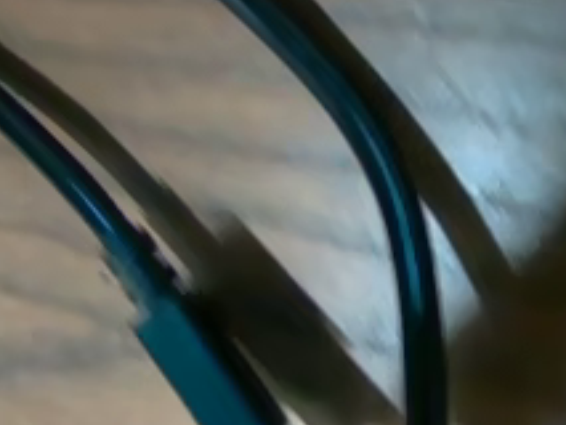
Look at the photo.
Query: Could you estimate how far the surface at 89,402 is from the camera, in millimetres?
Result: Its depth is about 131 mm.
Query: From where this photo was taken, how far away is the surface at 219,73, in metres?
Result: It's roughly 0.10 m from the lens.
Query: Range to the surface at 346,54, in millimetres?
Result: It's roughly 88 mm from the lens.
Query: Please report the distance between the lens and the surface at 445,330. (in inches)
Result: Roughly 4 in from the viewpoint.
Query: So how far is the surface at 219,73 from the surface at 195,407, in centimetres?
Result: 4 cm
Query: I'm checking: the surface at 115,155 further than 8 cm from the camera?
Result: yes
